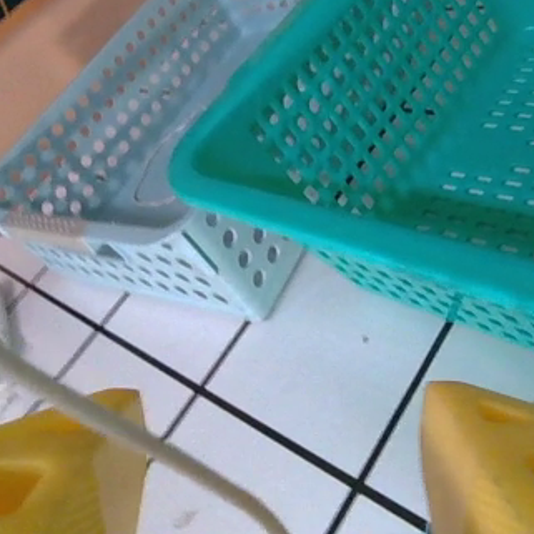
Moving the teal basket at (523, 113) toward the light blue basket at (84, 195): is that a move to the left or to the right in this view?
left
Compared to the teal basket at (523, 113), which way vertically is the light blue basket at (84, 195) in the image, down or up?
down
